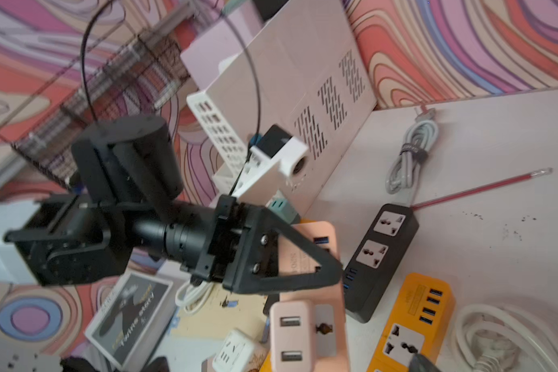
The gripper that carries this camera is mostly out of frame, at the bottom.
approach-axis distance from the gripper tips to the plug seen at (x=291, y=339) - 55 millimetres.
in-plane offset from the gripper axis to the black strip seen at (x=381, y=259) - Right by 116 millimetres, then down by 118 millimetres.
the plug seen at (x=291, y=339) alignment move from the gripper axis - Left by 1 millimetre, then down by 50 millimetres.
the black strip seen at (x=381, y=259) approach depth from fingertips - 233 millimetres.
